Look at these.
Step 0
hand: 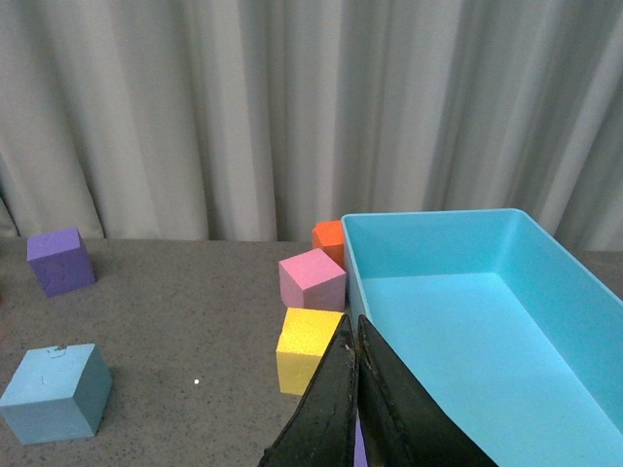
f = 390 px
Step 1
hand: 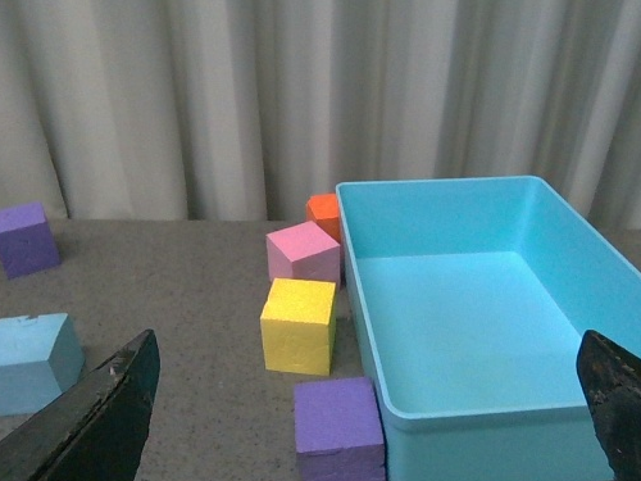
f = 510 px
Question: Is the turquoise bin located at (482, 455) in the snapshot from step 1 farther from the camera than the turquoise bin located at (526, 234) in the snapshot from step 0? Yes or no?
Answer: no

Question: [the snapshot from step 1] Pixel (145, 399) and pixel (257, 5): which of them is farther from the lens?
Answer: pixel (257, 5)

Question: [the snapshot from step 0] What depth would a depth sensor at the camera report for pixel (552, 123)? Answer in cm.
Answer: about 56.1 cm

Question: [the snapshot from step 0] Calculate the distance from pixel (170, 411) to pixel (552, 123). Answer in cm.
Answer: about 62.1 cm

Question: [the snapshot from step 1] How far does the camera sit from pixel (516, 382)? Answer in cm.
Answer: about 45.9 cm

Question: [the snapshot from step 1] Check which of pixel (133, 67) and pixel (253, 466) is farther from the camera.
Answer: pixel (133, 67)

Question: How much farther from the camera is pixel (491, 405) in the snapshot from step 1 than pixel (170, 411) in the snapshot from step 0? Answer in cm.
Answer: 6.7 cm

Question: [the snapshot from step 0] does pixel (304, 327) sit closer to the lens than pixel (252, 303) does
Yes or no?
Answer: yes

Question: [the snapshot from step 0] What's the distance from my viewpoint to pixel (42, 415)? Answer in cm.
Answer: about 32.1 cm

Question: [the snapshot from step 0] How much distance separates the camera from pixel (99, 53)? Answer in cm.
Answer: about 47.7 cm

